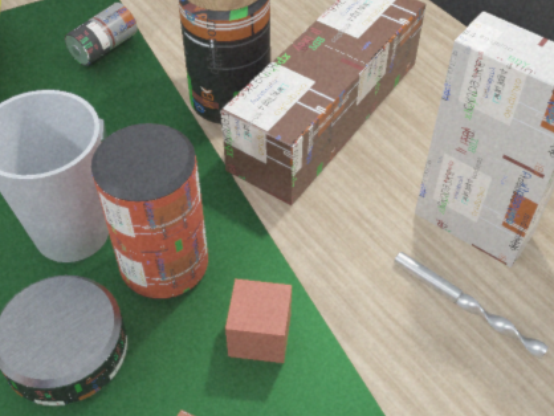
If you measured straight from the spot at pixel <521, 143> to the can seen at <60, 339> with a ruler, what would you get?
A) 53 cm
B) 85 cm
C) 33 cm
-> C
Give me the depth of the cup seen at <41, 147>.
A) 108 cm
B) 15 cm
C) 57 cm
D) 30 cm
-> C
What's the depth to the spot at pixel <328, 158>?
A) 29 cm
B) 64 cm
C) 14 cm
-> B
The spot at pixel <257, 392> is how far from the camera?
A) 109 cm
B) 75 cm
C) 52 cm
D) 159 cm
-> C
Estimate how far from the lens the cube seen at <259, 321> is.
A) 27 cm
B) 8 cm
C) 51 cm
D) 15 cm
-> C
Find the distance between the can seen at <60, 339> and the camera.
A) 79 cm
B) 50 cm
-> B
Along the viewing direction, how far away is the spot at pixel <377, 54>?
A) 7 cm
B) 62 cm
C) 15 cm
D) 30 cm
-> B
What's the length of the vector from the cube seen at <259, 321> to the cup seen at <41, 147>?
A) 202 cm
B) 45 cm
C) 95 cm
D) 21 cm
-> D
